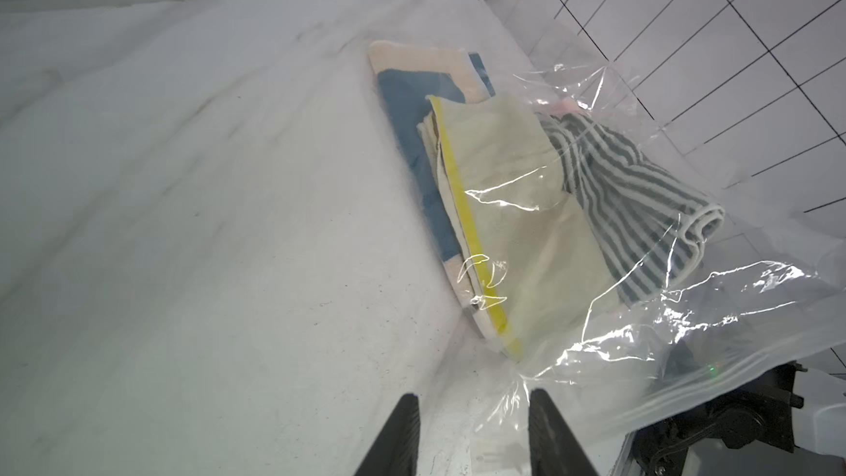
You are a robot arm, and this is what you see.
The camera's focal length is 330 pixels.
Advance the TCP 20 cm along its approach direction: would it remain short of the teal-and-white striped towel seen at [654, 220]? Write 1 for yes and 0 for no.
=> 1
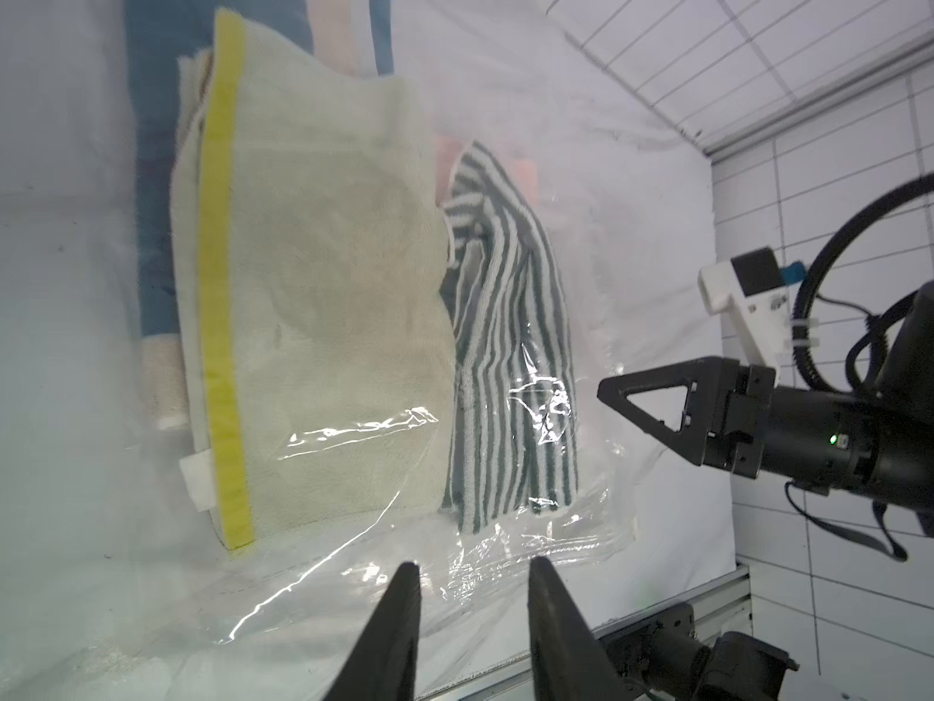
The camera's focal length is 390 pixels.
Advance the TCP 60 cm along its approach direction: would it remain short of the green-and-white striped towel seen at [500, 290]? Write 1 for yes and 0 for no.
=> 0
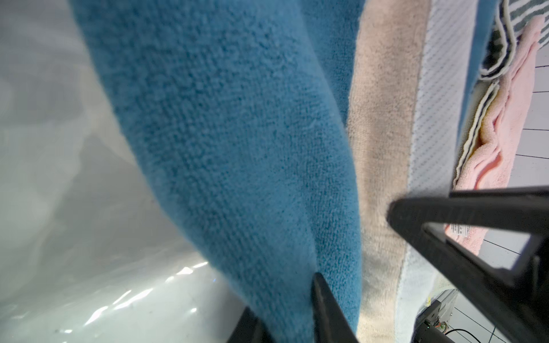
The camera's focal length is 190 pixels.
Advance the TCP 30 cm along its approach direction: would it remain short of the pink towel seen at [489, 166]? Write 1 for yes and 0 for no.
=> 0
